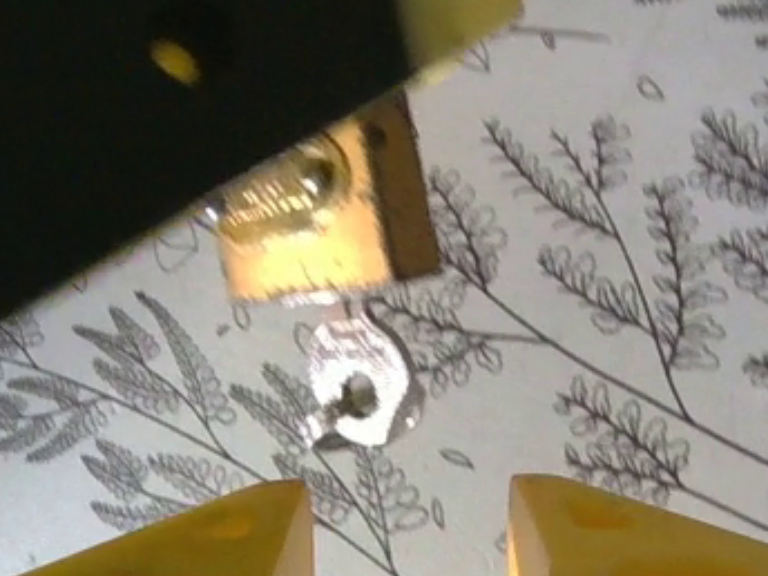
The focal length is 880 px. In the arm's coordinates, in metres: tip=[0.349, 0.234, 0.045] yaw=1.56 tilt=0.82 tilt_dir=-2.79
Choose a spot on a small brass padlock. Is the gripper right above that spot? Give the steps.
Small brass padlock: at (306, 242)
Spot straight below the gripper: (487, 511)
Gap right in the image ≈ -0.005 m
Gap up in the image ≈ 0.029 m
Image right, in the arm's axes = (cos(yaw), sin(yaw)) = (cos(1.56), sin(1.56)) = (0.011, 1.000)
Image up, in the arm's axes = (-sin(yaw), cos(yaw)) = (-1.000, 0.011)
Move = gap right · image right + gap up · image up = -0.005 · (0.011, 1.000) + 0.029 · (-1.000, 0.011) = (-0.029, -0.005) m
Goal = tip + move = (0.349, 0.234) + (-0.029, -0.005) = (0.320, 0.229) m
Distance to move = √((-0.029)² + (-0.005)²) = 0.029 m
Lined up (within 0.02 m)? 0.029 ≥ 0.02, so no
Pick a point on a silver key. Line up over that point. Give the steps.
Silver key: at (365, 389)
Spot straight below the gripper: (487, 511)
Gap right in the image ≈ -0.017 m
Gap up in the image ≈ 0.018 m
Image right, in the arm's axes = (cos(yaw), sin(yaw)) = (cos(1.56), sin(1.56)) = (0.011, 1.000)
Image up, in the arm's axes = (-sin(yaw), cos(yaw)) = (-1.000, 0.011)
Move = gap right · image right + gap up · image up = -0.017 · (0.011, 1.000) + 0.018 · (-1.000, 0.011) = (-0.018, -0.017) m
Goal = tip + move = (0.349, 0.234) + (-0.018, -0.017) = (0.331, 0.217) m
Distance to move = √((-0.018)² + (-0.017)²) = 0.025 m
Lined up before moving (within 0.02 m)? 0.025 ≥ 0.02, so no
